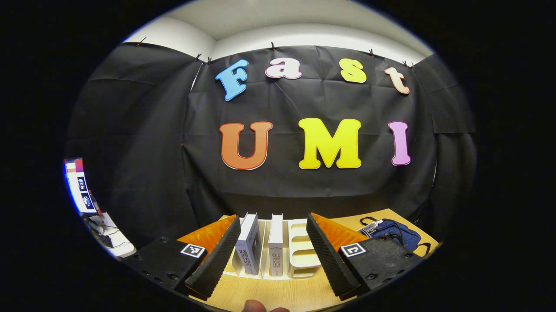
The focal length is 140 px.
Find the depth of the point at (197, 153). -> 676 mm
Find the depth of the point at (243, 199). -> 706 mm
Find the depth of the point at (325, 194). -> 647 mm
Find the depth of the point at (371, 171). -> 614 mm
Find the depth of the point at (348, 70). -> 557 mm
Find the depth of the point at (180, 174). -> 665 mm
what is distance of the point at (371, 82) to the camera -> 549 mm
